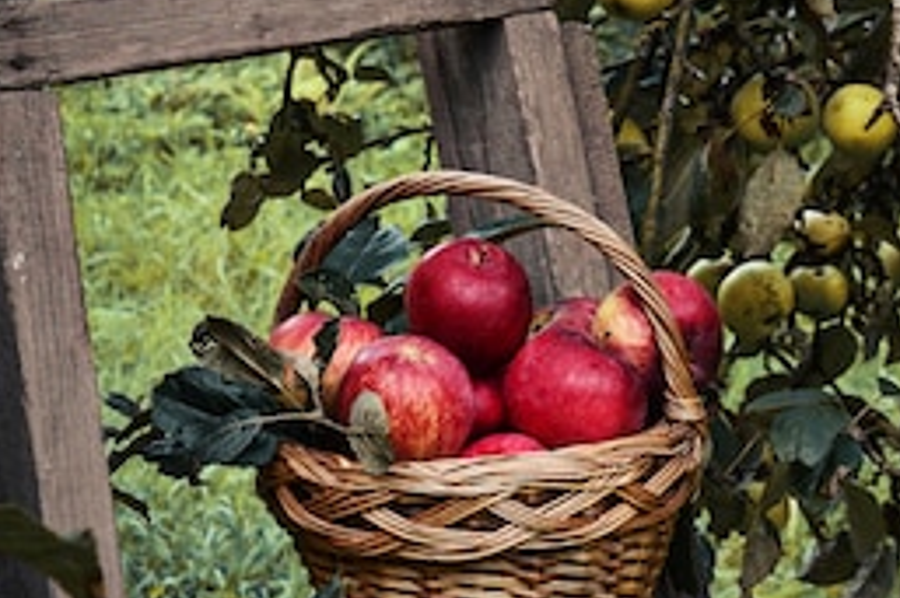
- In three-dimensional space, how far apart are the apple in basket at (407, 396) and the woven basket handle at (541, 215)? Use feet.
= 0.4
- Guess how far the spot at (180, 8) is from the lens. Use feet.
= 6.4
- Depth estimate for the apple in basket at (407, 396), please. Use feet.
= 6.3
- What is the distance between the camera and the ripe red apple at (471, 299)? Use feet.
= 6.6
